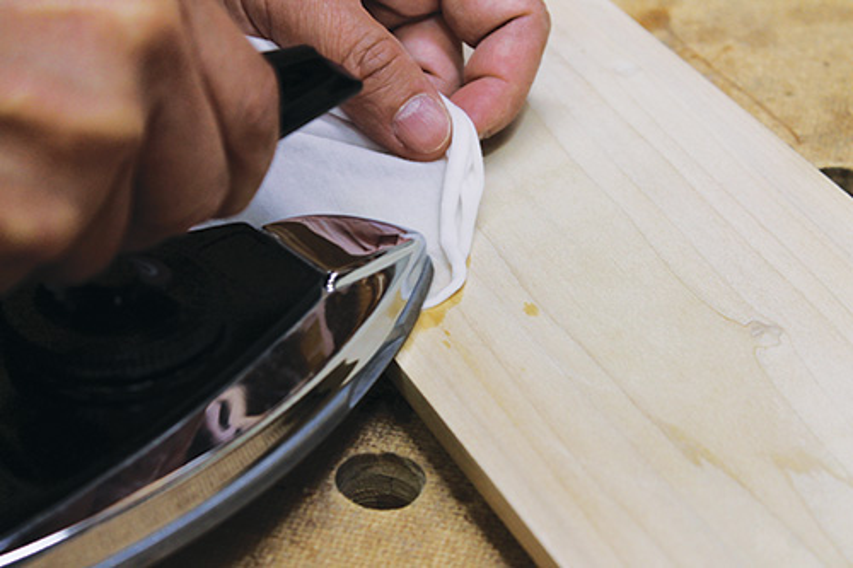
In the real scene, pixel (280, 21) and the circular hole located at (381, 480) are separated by 12.3 centimeters, point to point.
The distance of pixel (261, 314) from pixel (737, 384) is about 11.2 centimeters.
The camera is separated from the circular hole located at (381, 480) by 35.9 centimeters.
